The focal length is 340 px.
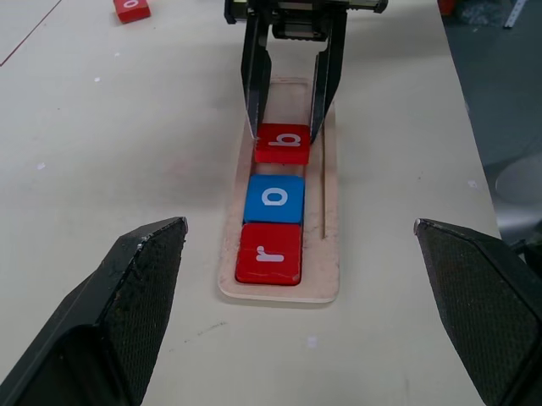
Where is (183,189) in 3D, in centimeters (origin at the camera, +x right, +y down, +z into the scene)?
(-5.1, -0.8, 19.5)

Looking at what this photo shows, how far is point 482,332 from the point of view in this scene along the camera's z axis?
0.070 meters

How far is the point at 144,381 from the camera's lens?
0.072 m

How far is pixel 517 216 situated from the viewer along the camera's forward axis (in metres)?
0.313

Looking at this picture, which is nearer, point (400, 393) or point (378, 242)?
point (400, 393)

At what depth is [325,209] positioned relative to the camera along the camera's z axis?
179 millimetres

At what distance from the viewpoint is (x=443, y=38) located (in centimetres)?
27.0

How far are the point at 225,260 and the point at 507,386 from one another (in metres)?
0.124

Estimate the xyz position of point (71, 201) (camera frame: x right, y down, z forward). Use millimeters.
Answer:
(-117, -2, 194)

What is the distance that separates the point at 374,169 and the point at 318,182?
0.036 metres

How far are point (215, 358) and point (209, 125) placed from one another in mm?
146

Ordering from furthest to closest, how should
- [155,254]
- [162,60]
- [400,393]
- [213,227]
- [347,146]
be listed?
1. [162,60]
2. [347,146]
3. [213,227]
4. [400,393]
5. [155,254]

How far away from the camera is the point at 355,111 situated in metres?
0.225

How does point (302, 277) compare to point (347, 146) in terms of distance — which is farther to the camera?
point (347, 146)

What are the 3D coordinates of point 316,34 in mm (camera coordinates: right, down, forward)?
(27, -100, 193)

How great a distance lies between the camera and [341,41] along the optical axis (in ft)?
0.594

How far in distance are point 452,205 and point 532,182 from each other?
0.653 feet

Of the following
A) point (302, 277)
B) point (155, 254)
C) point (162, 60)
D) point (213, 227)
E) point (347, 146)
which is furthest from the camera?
point (162, 60)

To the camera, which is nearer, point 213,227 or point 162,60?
point 213,227

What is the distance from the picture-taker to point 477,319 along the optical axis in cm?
7.2

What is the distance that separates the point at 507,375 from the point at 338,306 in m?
0.094

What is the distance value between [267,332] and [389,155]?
0.127 m

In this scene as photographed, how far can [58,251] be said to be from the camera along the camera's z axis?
0.175 meters
